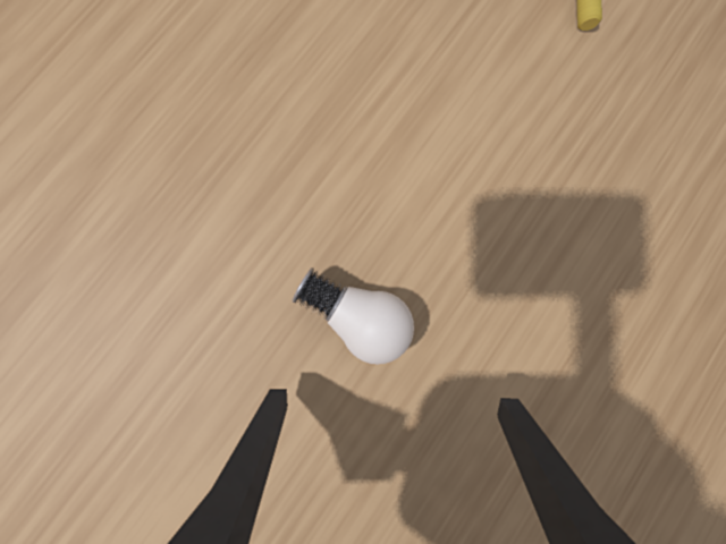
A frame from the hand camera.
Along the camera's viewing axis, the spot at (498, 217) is 14 centimetres out.
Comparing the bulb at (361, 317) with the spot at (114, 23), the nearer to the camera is the bulb at (361, 317).
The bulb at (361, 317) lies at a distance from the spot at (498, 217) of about 7 centimetres.
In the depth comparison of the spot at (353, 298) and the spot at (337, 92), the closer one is the spot at (353, 298).
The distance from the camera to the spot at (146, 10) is 13 centimetres.
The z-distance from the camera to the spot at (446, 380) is 13 centimetres.
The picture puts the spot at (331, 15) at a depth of 14 centimetres.
